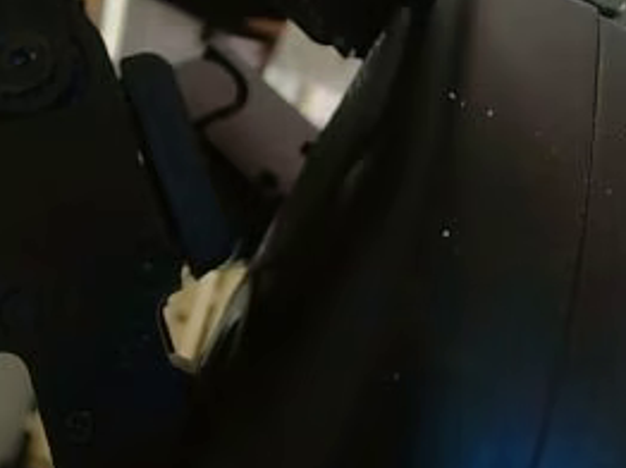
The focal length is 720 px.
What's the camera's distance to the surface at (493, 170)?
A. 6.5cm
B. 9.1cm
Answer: A
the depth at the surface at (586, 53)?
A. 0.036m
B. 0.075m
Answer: B
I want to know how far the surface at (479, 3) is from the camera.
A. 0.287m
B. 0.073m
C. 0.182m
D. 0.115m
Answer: B
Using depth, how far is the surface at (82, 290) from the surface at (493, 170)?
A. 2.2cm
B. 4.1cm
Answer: B
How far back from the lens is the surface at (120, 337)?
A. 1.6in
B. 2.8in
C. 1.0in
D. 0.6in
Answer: B
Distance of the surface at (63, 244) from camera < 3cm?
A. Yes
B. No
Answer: B
